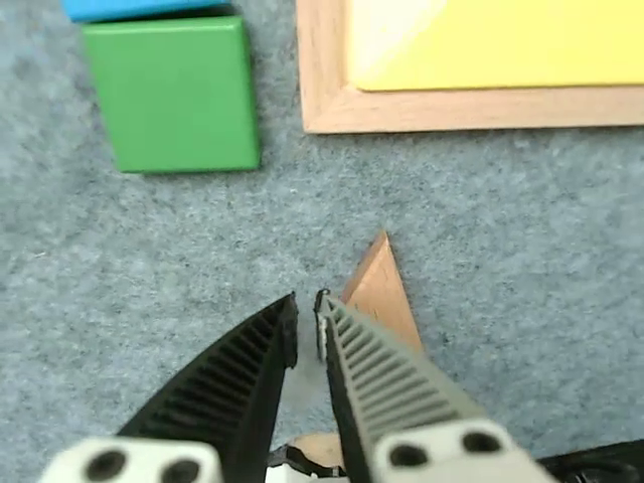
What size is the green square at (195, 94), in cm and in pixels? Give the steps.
Real size ≈ 3.5 cm
Opposite edges: (100, 101), (251, 90)
Apparent size = sqrt((251 - 100)^2 + (101 - 90)^2) = 151 px
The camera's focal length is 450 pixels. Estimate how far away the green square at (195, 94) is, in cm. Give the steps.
Distance from the camera = focal length * real size / apparent size = 450 * 3.5 / 151 = 10.4 cm
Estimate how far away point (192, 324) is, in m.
0.155
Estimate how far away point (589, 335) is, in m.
0.158
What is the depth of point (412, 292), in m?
0.148
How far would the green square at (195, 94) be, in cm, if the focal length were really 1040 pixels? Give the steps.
Distance from the camera = focal length * real size / apparent size = 1040 * 3.5 / 151 = 24.1 cm
